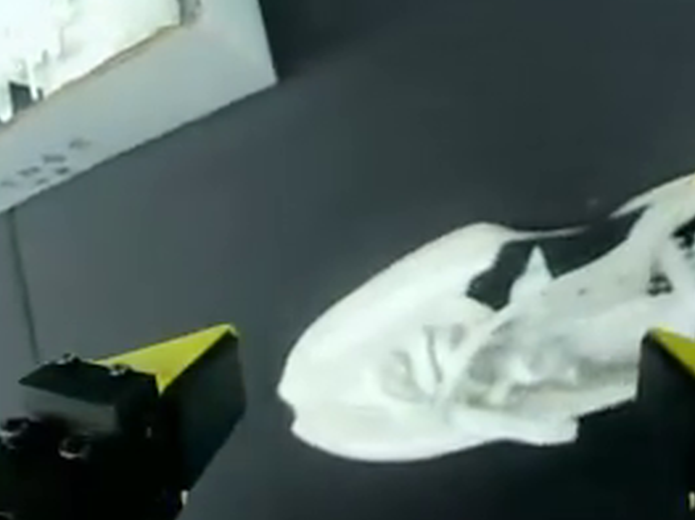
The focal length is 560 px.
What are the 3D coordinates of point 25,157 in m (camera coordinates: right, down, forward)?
(-0.218, -0.054, 0.326)

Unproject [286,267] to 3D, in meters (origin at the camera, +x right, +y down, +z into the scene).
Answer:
(-0.037, 0.006, 0.337)

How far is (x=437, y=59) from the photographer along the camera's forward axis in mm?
310

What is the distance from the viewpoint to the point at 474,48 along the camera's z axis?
0.305 meters

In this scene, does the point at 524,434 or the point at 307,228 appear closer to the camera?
the point at 524,434

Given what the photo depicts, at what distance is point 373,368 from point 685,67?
0.245 meters

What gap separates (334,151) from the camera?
1.077 feet

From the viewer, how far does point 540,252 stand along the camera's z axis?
241 millimetres

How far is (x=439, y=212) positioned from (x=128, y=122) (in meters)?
0.201

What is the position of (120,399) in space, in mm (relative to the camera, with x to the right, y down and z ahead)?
(-37, 24, 83)

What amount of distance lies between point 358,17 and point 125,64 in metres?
0.149

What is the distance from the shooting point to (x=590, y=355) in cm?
21.0

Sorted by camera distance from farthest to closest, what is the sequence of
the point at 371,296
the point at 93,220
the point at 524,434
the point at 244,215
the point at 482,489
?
1. the point at 93,220
2. the point at 244,215
3. the point at 482,489
4. the point at 371,296
5. the point at 524,434

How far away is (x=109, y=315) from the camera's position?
375 millimetres

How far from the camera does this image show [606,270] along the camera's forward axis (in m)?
0.204

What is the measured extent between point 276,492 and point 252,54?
0.273m

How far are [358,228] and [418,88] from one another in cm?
9.0

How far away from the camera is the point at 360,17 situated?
12.74 inches

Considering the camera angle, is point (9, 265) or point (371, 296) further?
point (9, 265)

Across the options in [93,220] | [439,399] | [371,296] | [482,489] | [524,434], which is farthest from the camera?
[93,220]

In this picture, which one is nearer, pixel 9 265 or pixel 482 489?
pixel 482 489

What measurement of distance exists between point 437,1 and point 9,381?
0.452 meters

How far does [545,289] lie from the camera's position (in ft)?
0.724
